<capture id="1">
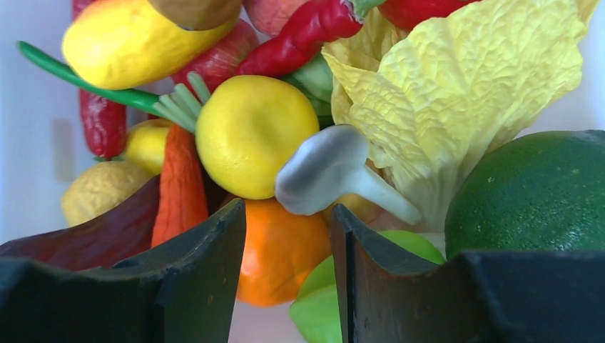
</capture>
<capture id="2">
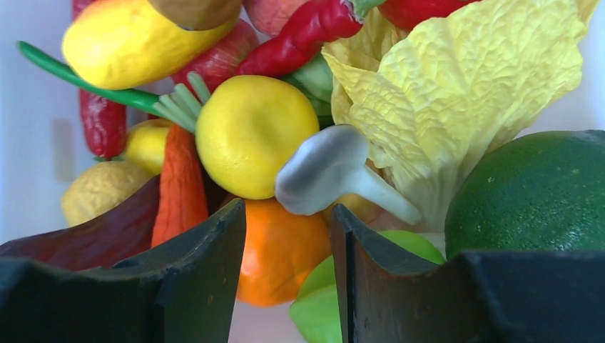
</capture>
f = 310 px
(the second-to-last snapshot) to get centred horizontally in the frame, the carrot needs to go right.
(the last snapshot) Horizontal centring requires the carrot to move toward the right.
